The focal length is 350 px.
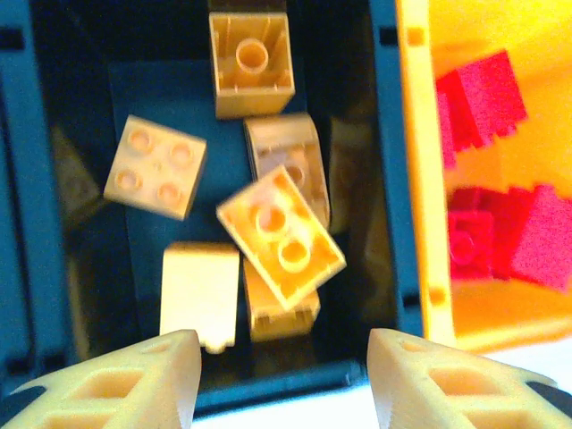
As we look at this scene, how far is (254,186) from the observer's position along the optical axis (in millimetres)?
137

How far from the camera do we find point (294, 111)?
0.18 metres

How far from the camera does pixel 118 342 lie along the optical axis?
13.9cm

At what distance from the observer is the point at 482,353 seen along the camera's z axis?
0.17 m

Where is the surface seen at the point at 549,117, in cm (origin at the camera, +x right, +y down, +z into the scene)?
(14.1, -5.2, 18.2)

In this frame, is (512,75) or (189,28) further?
(512,75)

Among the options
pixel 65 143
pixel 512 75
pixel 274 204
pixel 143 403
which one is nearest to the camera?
pixel 143 403

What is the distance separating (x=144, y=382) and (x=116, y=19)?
132 mm

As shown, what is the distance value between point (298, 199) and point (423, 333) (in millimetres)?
66

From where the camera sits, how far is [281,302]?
0.461 feet

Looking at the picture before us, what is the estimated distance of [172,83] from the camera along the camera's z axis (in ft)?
0.57

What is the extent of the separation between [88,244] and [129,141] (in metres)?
0.04

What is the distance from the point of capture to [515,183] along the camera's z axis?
0.671ft

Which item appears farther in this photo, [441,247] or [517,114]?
[517,114]

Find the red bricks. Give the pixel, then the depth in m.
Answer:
[483, 94], 0.174 m

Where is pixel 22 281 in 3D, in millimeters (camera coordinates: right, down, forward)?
(-71, 18, 96)

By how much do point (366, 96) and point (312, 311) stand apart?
0.10m

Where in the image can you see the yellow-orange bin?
[416,178]

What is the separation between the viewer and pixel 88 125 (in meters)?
0.13
